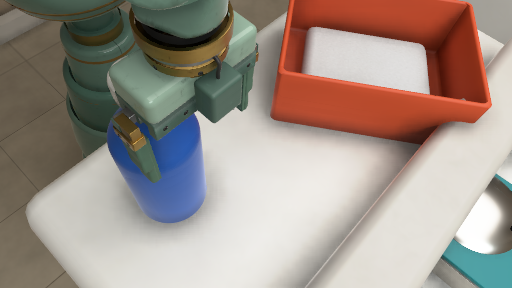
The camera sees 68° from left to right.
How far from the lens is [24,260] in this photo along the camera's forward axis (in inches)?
53.82

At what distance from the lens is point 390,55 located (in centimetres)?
66.5

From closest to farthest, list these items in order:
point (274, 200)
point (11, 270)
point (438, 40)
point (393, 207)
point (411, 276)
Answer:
point (411, 276), point (393, 207), point (274, 200), point (438, 40), point (11, 270)

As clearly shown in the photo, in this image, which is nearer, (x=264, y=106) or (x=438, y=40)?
(x=264, y=106)

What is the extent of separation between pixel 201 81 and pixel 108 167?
35.3cm

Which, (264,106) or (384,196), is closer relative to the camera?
(384,196)

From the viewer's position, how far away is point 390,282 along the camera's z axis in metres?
0.435

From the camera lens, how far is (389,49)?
0.672m

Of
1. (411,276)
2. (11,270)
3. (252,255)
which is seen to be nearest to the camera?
(411,276)

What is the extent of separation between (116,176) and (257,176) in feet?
0.685

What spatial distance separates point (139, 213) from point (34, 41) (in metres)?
1.737

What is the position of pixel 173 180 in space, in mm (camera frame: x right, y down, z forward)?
(-90, 40, 418)

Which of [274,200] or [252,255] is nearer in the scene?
[252,255]

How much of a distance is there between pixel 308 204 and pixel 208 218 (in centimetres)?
14.7

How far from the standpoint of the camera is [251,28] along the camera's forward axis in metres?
0.298

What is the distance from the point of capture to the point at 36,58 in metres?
1.827

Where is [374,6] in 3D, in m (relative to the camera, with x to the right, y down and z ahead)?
(0.205, -0.238, 0.660)

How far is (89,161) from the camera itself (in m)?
0.576

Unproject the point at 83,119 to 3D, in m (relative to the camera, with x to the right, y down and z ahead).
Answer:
(-0.470, -0.067, 1.041)

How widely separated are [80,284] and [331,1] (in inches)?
23.12

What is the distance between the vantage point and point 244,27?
0.972 feet

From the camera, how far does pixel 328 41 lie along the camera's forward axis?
2.204 feet

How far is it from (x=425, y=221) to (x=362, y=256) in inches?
3.82
